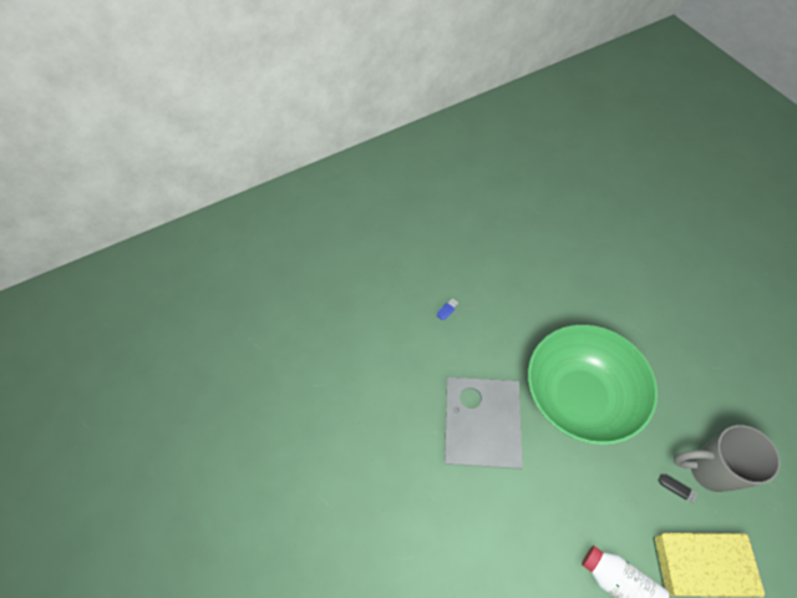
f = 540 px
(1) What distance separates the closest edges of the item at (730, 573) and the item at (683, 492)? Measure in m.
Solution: 0.041 m
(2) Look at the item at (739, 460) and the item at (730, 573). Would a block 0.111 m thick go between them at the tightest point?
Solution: no
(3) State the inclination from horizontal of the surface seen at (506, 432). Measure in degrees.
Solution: 0 degrees
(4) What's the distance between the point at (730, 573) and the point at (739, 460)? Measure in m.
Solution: 0.152 m
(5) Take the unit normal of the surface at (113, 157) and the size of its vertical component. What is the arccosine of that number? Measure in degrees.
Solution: 90 degrees
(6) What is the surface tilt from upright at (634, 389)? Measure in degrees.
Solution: 41 degrees
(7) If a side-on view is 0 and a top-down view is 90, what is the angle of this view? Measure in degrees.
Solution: 60 degrees
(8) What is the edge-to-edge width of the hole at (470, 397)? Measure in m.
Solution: 0.033 m
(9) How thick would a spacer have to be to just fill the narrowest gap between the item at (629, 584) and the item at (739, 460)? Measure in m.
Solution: 0.145 m
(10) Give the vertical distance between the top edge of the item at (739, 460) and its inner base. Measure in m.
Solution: 0.093 m
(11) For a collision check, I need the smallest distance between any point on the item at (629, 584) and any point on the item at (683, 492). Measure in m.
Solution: 0.122 m
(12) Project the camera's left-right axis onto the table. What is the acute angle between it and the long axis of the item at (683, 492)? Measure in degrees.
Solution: 35 degrees
